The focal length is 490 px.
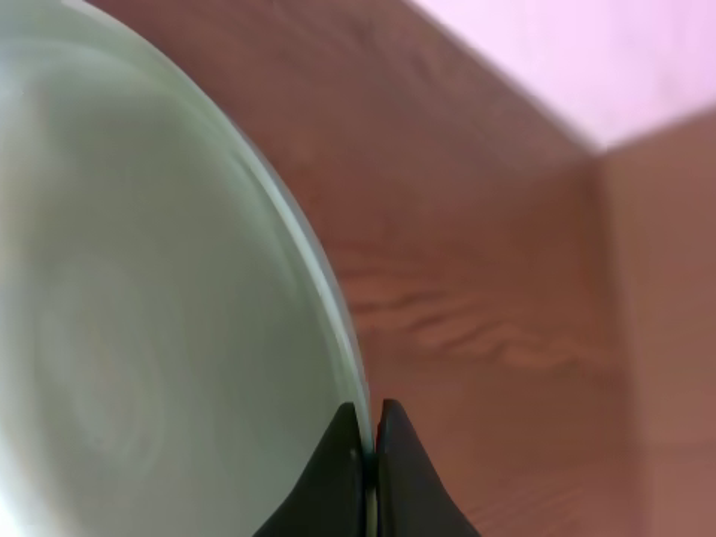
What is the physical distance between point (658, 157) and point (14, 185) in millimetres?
778

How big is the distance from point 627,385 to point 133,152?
26.80 inches

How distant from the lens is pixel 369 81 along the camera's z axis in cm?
44.4

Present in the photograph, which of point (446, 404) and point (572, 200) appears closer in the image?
point (446, 404)

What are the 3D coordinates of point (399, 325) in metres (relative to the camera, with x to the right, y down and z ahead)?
(0.033, 0.047, 0.395)

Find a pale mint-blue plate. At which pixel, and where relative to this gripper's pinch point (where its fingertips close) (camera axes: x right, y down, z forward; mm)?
(87, 299), offset (-81, -25, 49)

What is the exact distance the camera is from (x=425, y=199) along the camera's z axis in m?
0.46

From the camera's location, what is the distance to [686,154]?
66.2cm

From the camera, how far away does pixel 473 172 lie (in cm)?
52.7

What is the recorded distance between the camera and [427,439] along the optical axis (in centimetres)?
38.5

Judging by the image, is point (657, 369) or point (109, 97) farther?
point (657, 369)

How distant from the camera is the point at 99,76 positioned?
0.12 metres

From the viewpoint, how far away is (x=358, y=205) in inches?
15.61

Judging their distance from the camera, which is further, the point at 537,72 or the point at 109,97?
the point at 537,72

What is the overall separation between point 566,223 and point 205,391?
0.62m

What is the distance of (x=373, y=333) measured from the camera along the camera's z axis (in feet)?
1.23

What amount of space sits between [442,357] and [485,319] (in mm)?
82

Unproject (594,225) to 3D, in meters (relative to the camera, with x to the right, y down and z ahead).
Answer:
(0.355, -0.064, 0.720)
